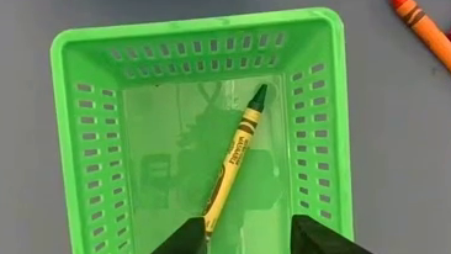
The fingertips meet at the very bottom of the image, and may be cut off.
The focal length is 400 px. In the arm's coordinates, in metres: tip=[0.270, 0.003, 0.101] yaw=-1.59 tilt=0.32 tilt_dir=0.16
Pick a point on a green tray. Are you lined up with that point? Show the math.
Green tray: pixel (200, 186)
Where the gripper would land: (241, 200)
Offset right in the picture ≈ -0.021 m
Offset up in the picture ≈ 0.008 m
Picture right, in the arm's axes = (cos(yaw), sin(yaw)) = (cos(-1.59), sin(-1.59)) = (-0.019, -1.000)
Picture up, in the arm's axes = (-sin(yaw), cos(yaw)) = (1.000, -0.019)
Move = offset right × picture right + offset up × picture up = -0.021 × (-0.019, -1.000) + 0.008 × (1.000, -0.019) = (0.008, 0.021) m
Target = tip + move = (0.270, 0.003) + (0.008, 0.021) = (0.278, 0.024) m
Distance to move = √(0.008² + 0.021²) = 0.022 m
Lined up (within 0.02 m)? 0.022 ≥ 0.02, so no
